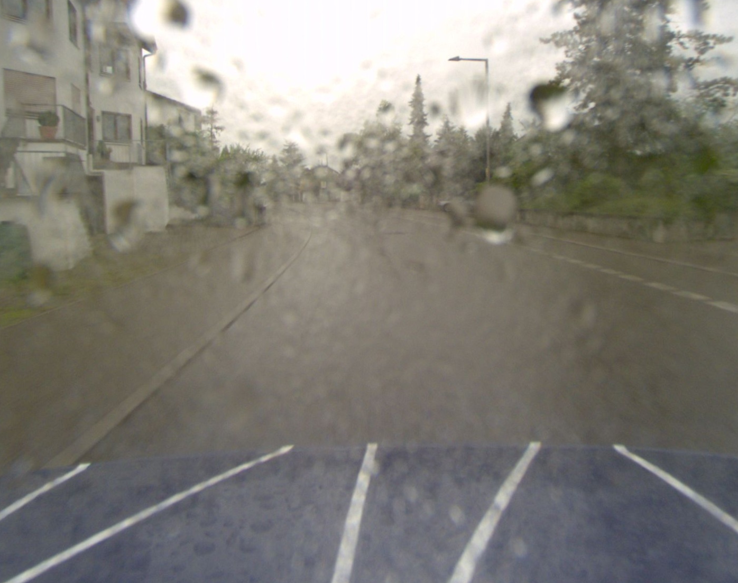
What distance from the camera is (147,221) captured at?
18699mm

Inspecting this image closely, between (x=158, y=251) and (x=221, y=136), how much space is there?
11513 millimetres

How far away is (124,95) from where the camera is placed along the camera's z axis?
19.7 m

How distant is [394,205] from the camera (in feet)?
154

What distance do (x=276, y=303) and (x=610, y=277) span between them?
5.93 m

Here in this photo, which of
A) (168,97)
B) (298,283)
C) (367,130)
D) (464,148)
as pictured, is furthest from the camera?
(367,130)

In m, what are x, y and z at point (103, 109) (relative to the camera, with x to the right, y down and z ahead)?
(-10.89, -7.43, 18.93)

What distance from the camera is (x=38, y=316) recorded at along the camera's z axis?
679 centimetres

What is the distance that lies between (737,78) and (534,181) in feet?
26.5

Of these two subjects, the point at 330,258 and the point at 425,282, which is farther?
the point at 330,258

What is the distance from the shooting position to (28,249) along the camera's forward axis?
985 centimetres

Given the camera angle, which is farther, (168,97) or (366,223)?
(168,97)

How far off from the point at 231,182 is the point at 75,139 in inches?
541

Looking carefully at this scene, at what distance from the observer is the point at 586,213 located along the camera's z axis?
15.6 metres

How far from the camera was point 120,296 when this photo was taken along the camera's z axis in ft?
27.1

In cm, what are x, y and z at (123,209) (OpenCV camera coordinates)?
(-932, -318, 1825)

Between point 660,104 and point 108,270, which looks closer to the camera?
point 108,270

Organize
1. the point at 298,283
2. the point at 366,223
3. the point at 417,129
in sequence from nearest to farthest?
the point at 298,283, the point at 366,223, the point at 417,129

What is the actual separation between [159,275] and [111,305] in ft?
9.20

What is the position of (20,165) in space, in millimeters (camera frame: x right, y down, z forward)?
(-8769, -3185, 11887)

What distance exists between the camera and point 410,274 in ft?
33.2

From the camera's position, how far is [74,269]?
10.8 m

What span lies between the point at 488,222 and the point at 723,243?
11.9 meters
